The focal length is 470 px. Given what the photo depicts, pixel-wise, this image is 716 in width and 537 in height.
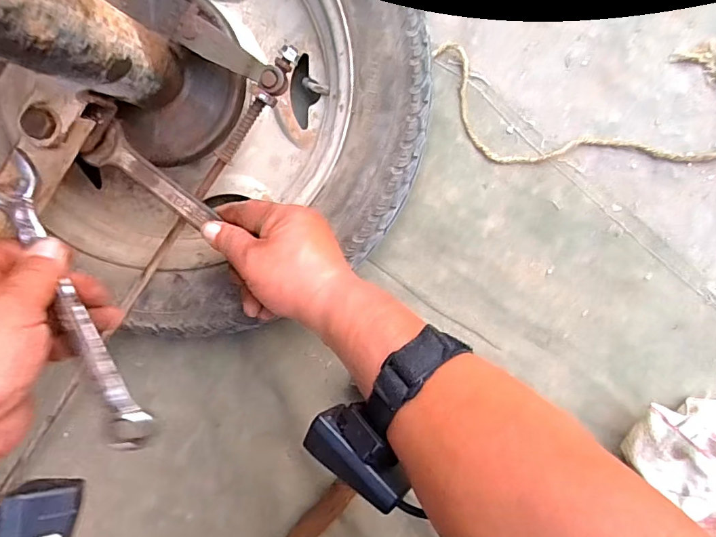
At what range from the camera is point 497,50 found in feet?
1.447

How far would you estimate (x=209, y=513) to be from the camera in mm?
491

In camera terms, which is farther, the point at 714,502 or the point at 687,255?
the point at 687,255

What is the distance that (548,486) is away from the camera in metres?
0.188

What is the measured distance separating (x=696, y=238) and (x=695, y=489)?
0.759 feet

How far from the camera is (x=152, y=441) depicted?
0.495 m

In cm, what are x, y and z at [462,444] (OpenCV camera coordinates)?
(5.0, 8.3, 21.6)

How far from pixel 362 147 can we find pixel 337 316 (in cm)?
15.8

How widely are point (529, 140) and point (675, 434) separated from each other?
0.291m

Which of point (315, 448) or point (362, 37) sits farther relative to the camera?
point (362, 37)

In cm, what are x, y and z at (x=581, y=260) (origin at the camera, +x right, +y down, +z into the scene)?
(22.1, -0.8, 44.6)

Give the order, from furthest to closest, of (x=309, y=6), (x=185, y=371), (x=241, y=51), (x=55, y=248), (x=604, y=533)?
(x=185, y=371)
(x=309, y=6)
(x=241, y=51)
(x=55, y=248)
(x=604, y=533)

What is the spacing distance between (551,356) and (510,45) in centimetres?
31.0

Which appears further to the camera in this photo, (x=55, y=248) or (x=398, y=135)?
(x=398, y=135)

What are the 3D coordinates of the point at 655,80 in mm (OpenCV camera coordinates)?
(291, -183, 434)

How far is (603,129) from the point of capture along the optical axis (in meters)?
0.438

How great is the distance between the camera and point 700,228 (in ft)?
1.427

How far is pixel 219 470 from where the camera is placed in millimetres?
489

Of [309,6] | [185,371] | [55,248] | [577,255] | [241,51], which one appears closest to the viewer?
[55,248]

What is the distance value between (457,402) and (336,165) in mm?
235

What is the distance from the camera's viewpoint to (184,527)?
0.494 meters

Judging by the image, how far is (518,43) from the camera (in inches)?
17.47

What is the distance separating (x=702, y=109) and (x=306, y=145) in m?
0.386
